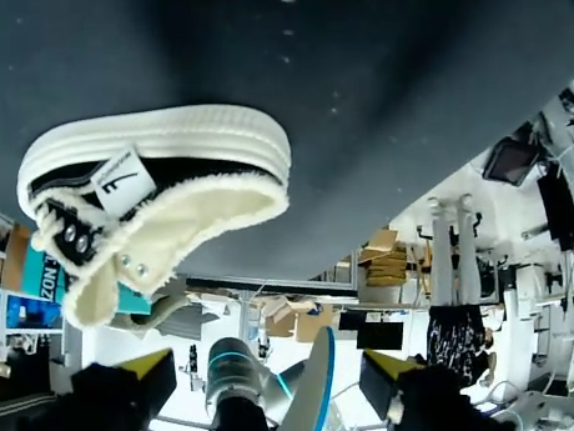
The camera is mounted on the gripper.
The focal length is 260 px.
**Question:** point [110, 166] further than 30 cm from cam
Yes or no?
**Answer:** No.

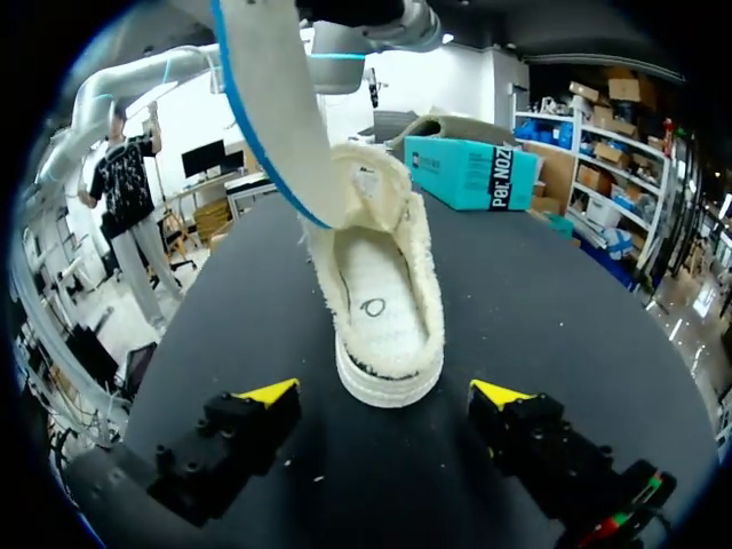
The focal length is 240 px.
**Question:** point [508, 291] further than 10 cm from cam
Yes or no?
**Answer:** Yes.

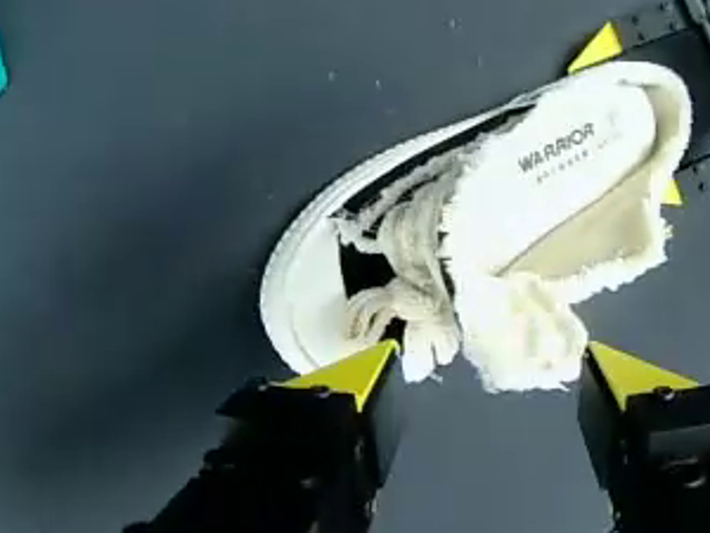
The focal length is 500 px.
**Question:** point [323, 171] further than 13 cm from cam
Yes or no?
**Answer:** Yes.

